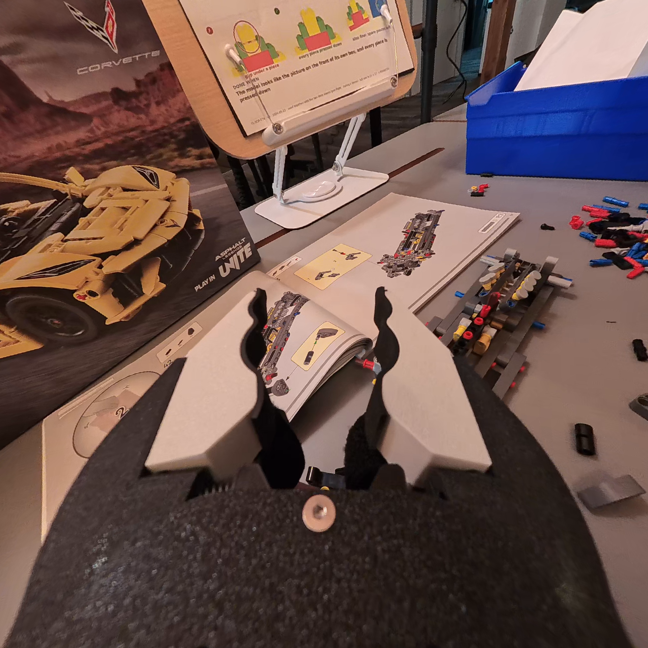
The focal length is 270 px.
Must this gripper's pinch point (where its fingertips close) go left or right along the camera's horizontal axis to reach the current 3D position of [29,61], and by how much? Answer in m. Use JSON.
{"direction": "left", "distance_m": 0.207}

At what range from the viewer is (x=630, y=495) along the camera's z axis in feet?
0.435

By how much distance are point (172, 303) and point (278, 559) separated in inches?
12.96

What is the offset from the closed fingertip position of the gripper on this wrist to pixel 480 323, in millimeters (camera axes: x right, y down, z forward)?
(111, 14, 40)

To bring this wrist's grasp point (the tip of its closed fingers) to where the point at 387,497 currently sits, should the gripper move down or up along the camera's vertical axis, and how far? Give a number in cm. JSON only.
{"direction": "down", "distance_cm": 4.7}

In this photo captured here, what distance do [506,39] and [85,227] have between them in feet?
15.936

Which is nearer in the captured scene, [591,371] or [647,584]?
[647,584]

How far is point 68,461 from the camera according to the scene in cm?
22.8

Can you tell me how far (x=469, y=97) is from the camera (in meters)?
0.375

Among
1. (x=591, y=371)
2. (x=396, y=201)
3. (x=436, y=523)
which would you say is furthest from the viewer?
(x=396, y=201)

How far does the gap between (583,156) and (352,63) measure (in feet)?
1.047

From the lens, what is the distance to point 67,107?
0.211 metres

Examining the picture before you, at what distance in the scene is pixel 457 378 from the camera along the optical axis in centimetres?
8.4

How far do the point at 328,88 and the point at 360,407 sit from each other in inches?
15.83

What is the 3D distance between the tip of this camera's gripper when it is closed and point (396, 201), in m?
0.338

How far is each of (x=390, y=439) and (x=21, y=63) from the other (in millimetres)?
332

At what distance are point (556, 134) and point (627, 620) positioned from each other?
456 mm

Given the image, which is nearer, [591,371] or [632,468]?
[632,468]

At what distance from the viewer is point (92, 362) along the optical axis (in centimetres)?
28.1

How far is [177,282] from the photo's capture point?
12.39 inches

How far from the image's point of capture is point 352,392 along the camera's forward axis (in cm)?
21.6

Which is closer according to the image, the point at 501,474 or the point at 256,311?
the point at 501,474

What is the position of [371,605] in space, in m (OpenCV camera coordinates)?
(0.007, 0.041, 0.040)

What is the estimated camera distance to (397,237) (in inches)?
13.83

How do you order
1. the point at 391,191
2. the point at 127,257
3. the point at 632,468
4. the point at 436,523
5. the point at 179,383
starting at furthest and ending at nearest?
1. the point at 391,191
2. the point at 127,257
3. the point at 632,468
4. the point at 179,383
5. the point at 436,523

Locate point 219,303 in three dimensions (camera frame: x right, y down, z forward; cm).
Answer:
(-12.3, -2.5, 32.1)

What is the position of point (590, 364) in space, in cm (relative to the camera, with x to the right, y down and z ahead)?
(18.7, 2.8, 19.1)
